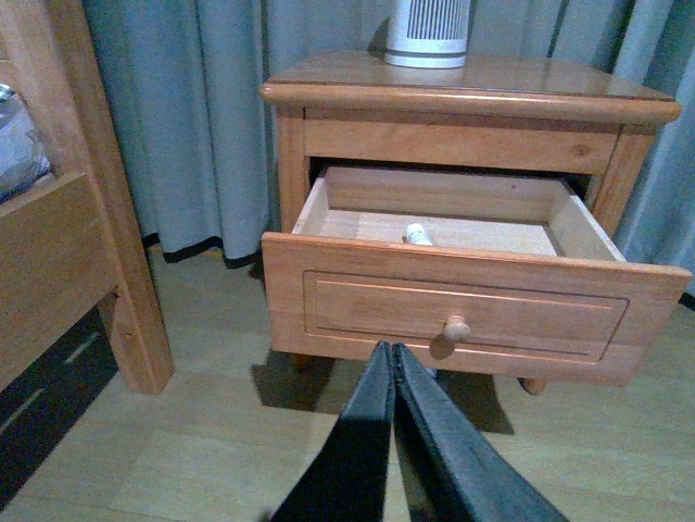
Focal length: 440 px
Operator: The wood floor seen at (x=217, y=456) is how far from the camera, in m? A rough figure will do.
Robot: 0.64 meters
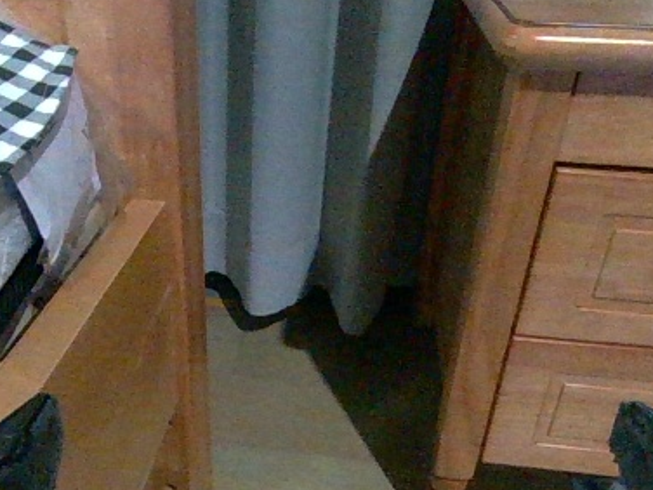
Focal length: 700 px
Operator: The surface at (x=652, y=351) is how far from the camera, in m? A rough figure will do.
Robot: 0.53 meters
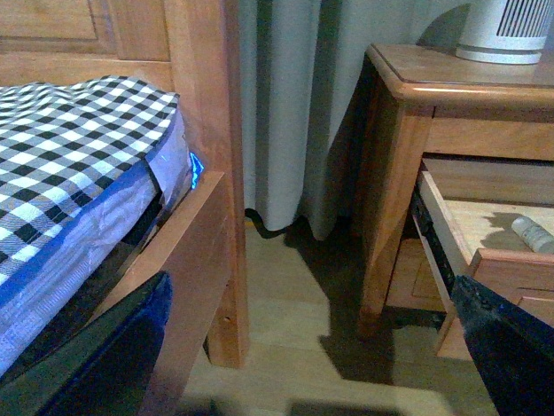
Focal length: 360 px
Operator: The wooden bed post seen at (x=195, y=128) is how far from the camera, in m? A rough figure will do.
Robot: 0.39 meters
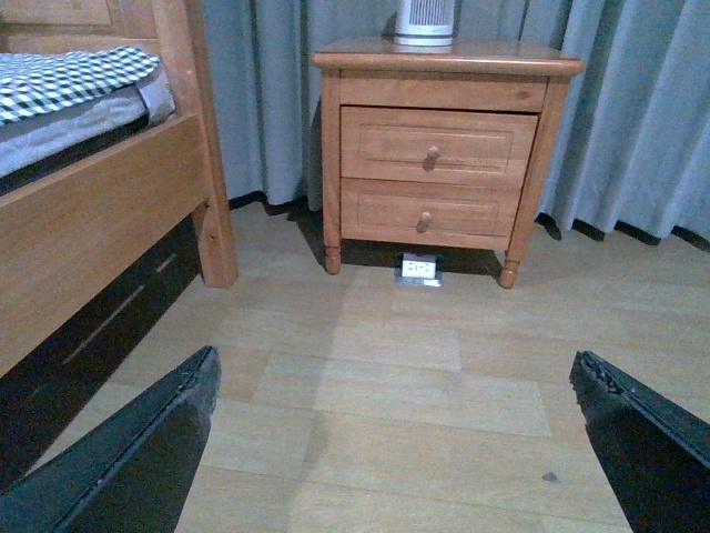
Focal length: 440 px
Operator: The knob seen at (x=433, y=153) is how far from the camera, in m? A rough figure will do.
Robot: 0.87 meters
